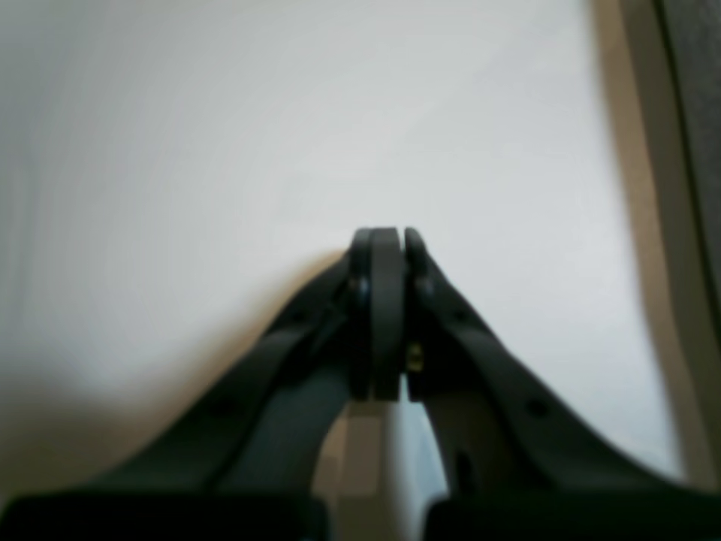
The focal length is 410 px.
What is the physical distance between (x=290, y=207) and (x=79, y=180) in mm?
72

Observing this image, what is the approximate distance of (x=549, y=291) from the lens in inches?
5.32

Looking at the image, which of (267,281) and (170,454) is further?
(267,281)

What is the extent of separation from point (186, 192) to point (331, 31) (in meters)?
0.074

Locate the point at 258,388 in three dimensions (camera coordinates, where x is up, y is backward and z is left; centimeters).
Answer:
(-1.9, -6.8, 1.7)

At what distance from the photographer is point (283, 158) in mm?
140

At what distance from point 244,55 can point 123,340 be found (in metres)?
0.104

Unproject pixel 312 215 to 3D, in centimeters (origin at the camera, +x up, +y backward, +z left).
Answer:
(1.9, -13.9, 1.6)

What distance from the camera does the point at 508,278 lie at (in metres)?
0.135

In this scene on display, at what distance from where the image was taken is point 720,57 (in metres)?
0.117

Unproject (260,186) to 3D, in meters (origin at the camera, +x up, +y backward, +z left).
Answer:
(0.028, -0.140, 0.033)

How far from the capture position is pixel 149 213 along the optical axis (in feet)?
0.459

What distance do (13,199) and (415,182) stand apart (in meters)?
0.138

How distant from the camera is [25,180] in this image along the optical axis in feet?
0.479

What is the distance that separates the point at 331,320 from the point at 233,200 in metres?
0.071

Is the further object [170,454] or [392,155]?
[392,155]

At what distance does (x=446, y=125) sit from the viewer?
0.139 m

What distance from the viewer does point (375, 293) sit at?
0.329 ft

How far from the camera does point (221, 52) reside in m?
0.142

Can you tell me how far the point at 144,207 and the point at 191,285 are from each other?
3.0 cm

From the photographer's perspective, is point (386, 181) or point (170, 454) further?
point (386, 181)
